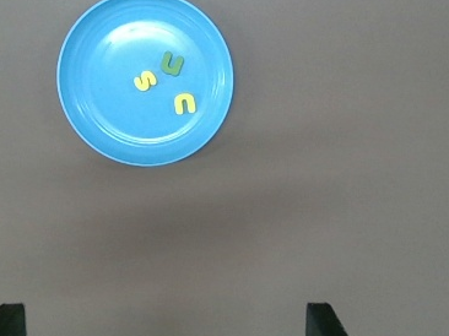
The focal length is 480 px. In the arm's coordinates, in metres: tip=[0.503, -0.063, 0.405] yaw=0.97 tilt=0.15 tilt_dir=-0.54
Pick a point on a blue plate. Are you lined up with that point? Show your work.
Blue plate: pixel (146, 61)
Spot straight below the gripper: (185, 107)
Offset right in the image ≈ -0.043 m
Offset up in the image ≈ 0.053 m
Image right, in the arm's axes = (cos(yaw), sin(yaw)) = (cos(0.97), sin(0.97)) = (0.565, 0.825)
Image up, in the arm's axes = (-sin(yaw), cos(yaw)) = (-0.825, 0.565)
Move = offset right × image right + offset up × image up = -0.043 × (0.565, 0.825) + 0.053 × (-0.825, 0.565) = (-0.068, -0.006) m
New position = tip + move = (0.503, -0.063) + (-0.068, -0.006) = (0.435, -0.069) m
Length of the move = √((-0.068)² + (-0.006)²) = 0.068 m
Lined up (within 0.02 m)? 0.068 ≥ 0.02, so no
